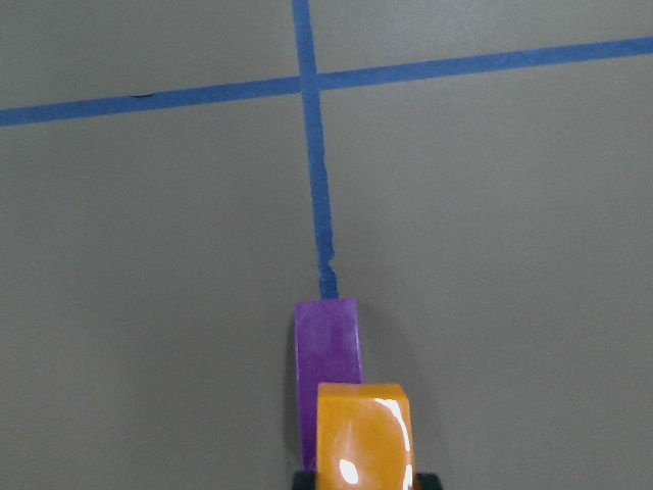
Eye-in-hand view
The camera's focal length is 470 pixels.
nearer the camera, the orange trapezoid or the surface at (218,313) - The orange trapezoid.
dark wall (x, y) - Not visible.
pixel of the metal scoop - No metal scoop in this image.
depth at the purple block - 8.8 in.
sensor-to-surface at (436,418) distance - 9.7 in.
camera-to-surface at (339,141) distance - 10.4 in.
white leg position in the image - No white leg in view.
